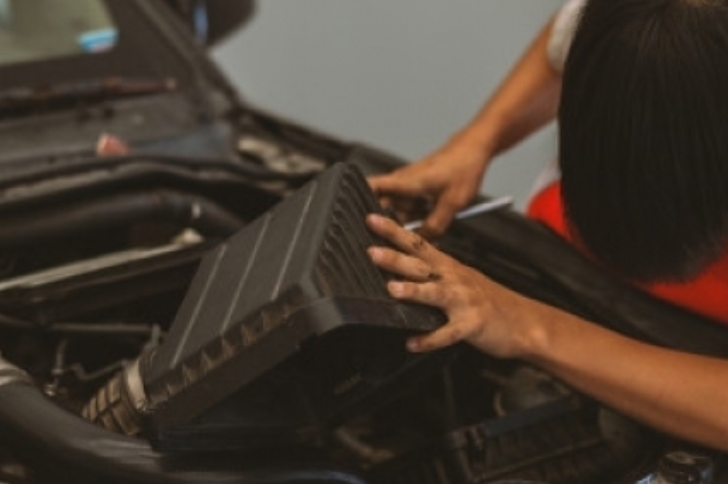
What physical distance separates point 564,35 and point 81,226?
0.63 metres

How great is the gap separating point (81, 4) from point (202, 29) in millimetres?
247

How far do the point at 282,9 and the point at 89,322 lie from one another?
7.78 feet

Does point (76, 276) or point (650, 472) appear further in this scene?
point (76, 276)

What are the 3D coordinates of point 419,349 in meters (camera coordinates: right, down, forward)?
(0.05, 0.09, 1.27)

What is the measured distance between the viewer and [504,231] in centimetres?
167

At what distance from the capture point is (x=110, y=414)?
1.33 metres

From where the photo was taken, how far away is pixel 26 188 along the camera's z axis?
1643mm

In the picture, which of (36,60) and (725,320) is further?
(36,60)

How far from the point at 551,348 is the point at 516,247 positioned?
29cm

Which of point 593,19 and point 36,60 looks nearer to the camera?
point 593,19

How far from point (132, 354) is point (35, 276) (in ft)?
0.46

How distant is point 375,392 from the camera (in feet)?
4.28

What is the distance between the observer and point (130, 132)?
6.17 ft

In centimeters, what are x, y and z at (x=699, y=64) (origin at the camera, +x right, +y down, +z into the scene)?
(28, -15, 126)

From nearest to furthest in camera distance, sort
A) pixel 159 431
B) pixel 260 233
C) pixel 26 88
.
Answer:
pixel 159 431, pixel 260 233, pixel 26 88

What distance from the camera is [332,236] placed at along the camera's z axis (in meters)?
1.29

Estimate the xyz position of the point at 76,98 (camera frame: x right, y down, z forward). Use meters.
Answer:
(-0.37, -0.18, 1.88)

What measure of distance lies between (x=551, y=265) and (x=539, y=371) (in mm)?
122

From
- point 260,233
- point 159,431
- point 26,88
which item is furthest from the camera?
point 26,88

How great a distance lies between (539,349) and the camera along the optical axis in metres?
1.35

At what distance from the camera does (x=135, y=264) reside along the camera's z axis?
1.59 meters

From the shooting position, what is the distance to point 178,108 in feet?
6.45
